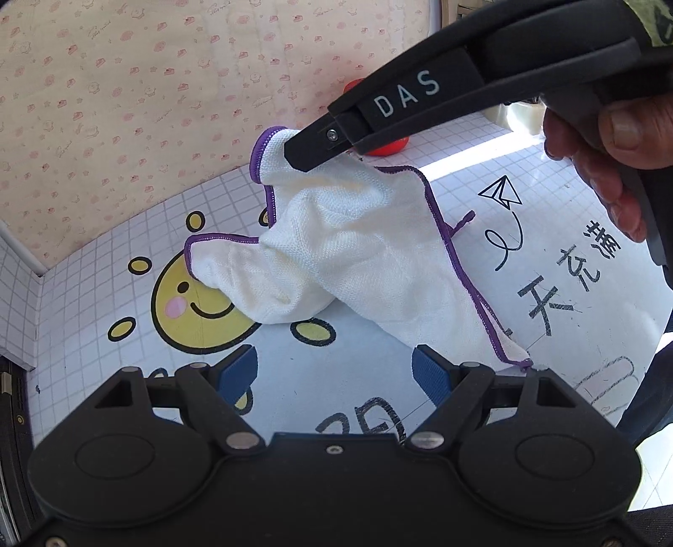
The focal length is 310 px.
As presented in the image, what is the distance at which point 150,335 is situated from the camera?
22.2cm

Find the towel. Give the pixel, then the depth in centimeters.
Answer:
[358, 253], 18.3 centimeters

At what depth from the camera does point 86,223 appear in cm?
27.6

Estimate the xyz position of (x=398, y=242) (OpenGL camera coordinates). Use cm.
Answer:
(4.0, 2.1, -19.0)

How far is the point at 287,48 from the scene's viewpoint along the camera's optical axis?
257 mm

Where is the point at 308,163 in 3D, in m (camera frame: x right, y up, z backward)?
(-0.011, 0.046, -0.123)

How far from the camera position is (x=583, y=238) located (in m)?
0.26

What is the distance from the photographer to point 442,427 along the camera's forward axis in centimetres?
6.3

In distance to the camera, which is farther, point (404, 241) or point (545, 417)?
point (404, 241)

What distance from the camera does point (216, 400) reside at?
0.07m

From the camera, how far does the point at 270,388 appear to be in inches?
7.76

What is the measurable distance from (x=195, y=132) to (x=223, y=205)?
0.289ft

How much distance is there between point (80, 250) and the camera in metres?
0.29

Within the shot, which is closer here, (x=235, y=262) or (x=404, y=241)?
(x=404, y=241)

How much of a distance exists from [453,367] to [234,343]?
164 millimetres

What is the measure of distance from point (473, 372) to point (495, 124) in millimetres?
438

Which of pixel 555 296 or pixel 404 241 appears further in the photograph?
pixel 555 296

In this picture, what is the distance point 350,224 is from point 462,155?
0.25 meters
